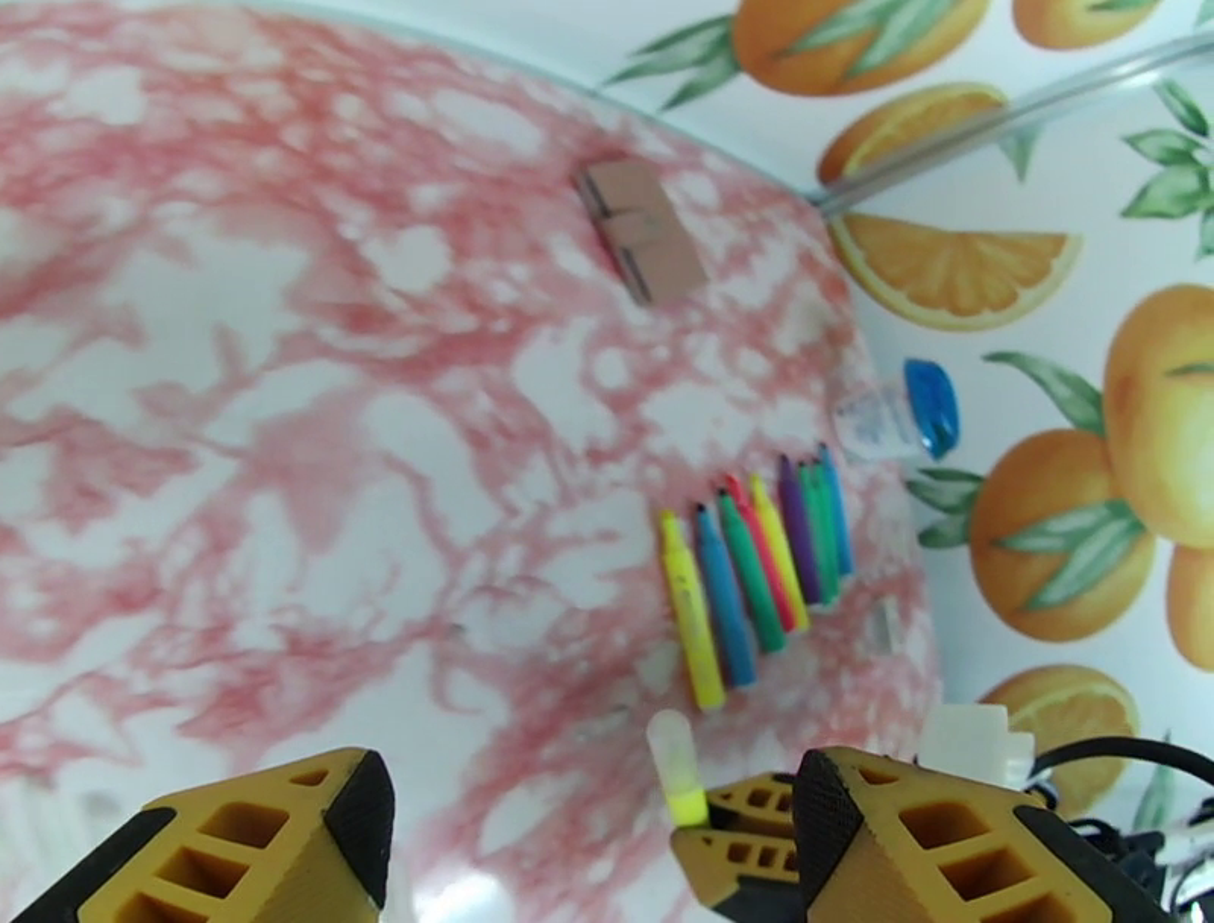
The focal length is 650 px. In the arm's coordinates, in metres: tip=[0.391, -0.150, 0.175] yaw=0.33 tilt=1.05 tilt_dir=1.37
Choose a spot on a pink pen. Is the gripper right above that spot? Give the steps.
Pink pen: at (730, 481)
Going straight down, the gripper lands at: (297, 720)
Offset right in the image ≈ 0.269 m
Offset up in the image ≈ 0.158 m
Image right, in the arm's axes = (cos(yaw), sin(yaw)) = (cos(0.33), sin(0.33)) = (0.946, 0.324)
Image up, in the arm's axes = (-sin(yaw), cos(yaw)) = (-0.324, 0.946)
Move = offset right · image right + offset up · image up = 0.269 · (0.946, 0.324) + 0.158 · (-0.324, 0.946) = (0.203, 0.237) m
Target = tip + move = (0.391, -0.150) + (0.203, 0.237) = (0.594, 0.087) m
Distance to move = √(0.203² + 0.237²) = 0.312 m
Lined up (within 0.02 m)? 0.312 ≥ 0.02, so no
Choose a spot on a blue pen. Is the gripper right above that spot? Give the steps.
Blue pen: at (713, 559)
Going straight down, the gripper lands at: (297, 720)
Offset right in the image ≈ 0.239 m
Offset up in the image ≈ 0.100 m
Image right, in the arm's axes = (cos(yaw), sin(yaw)) = (cos(0.33), sin(0.33)) = (0.946, 0.324)
Image up, in the arm's axes = (-sin(yaw), cos(yaw)) = (-0.324, 0.946)
Move = offset right · image right + offset up · image up = 0.239 · (0.946, 0.324) + 0.100 · (-0.324, 0.946) = (0.194, 0.172) m
Target = tip + move = (0.391, -0.150) + (0.194, 0.172) = (0.585, 0.022) m
Distance to move = √(0.194² + 0.172²) = 0.259 m
Lined up (within 0.02 m)? 0.259 ≥ 0.02, so no
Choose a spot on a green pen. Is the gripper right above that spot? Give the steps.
Green pen: at (761, 603)
Going straight down, the gripper lands at: (297, 720)
Offset right in the image ≈ 0.292 m
Offset up in the image ≈ 0.078 m
Image right, in the arm's axes = (cos(yaw), sin(yaw)) = (cos(0.33), sin(0.33)) = (0.946, 0.324)
Image up, in the arm's axes = (-sin(yaw), cos(yaw)) = (-0.324, 0.946)
Move = offset right · image right + offset up · image up = 0.292 · (0.946, 0.324) + 0.078 · (-0.324, 0.946) = (0.251, 0.168) m
Target = tip + move = (0.391, -0.150) + (0.251, 0.168) = (0.642, 0.018) m
Distance to move = √(0.251² + 0.168²) = 0.302 m
Lined up (within 0.02 m)? 0.302 ≥ 0.02, so no
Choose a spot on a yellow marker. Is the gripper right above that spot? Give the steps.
Yellow marker: at (685, 585)
Going straight down, the gripper lands at: (297, 720)
Offset right in the image ≈ 0.209 m
Offset up in the image ≈ 0.080 m
Image right, in the arm's axes = (cos(yaw), sin(yaw)) = (cos(0.33), sin(0.33)) = (0.946, 0.324)
Image up, in the arm's axes = (-sin(yaw), cos(yaw)) = (-0.324, 0.946)
Move = offset right · image right + offset up · image up = 0.209 · (0.946, 0.324) + 0.080 · (-0.324, 0.946) = (0.172, 0.143) m
Target = tip + move = (0.391, -0.150) + (0.172, 0.143) = (0.563, -0.007) m
Distance to move = √(0.172² + 0.143²) = 0.224 m
Lined up (within 0.02 m)? 0.224 ≥ 0.02, so no
